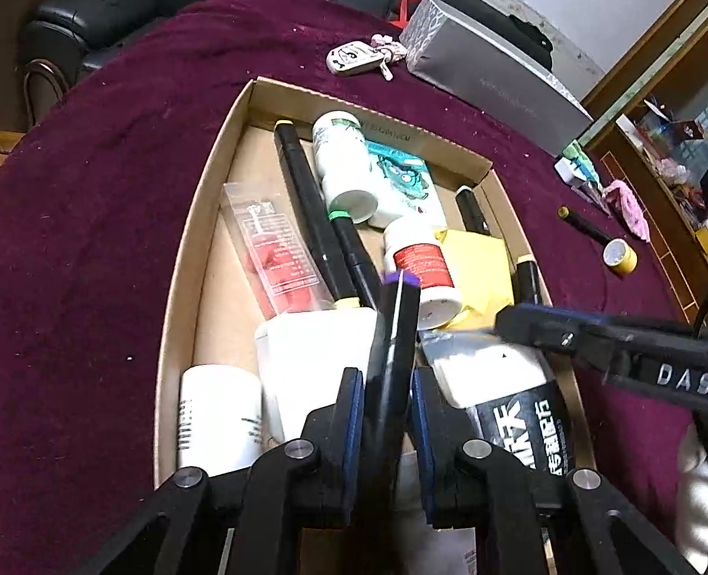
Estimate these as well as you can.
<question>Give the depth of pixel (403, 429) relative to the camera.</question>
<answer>104 millimetres</answer>
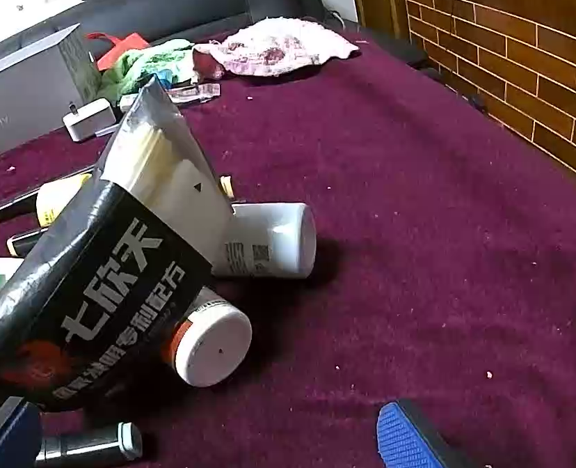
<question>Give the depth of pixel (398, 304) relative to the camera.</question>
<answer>178 millimetres</answer>
